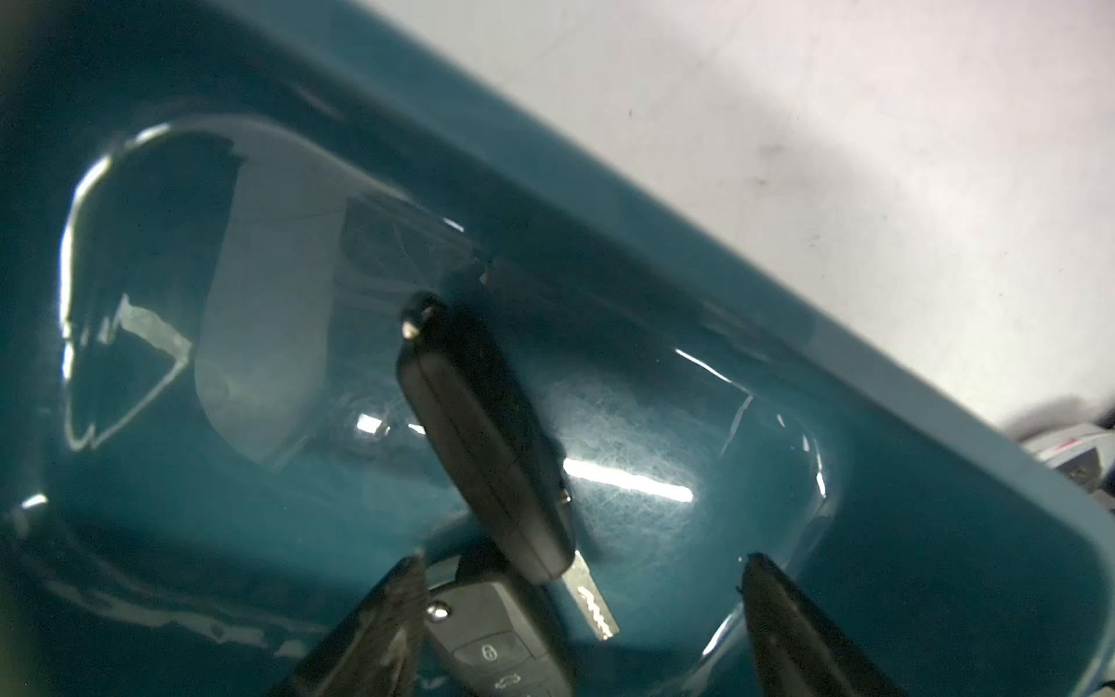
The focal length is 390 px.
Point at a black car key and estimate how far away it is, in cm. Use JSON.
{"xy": [470, 405], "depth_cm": 7.7}
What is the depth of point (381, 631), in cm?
7.6
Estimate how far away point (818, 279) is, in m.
0.112
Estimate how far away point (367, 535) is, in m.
0.116
